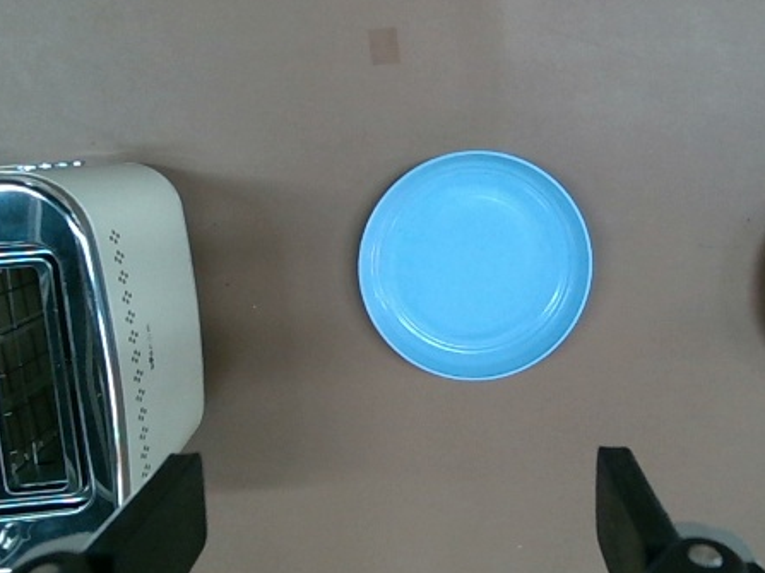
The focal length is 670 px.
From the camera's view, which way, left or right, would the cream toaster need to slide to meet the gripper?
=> Right
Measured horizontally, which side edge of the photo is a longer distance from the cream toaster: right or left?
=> Right
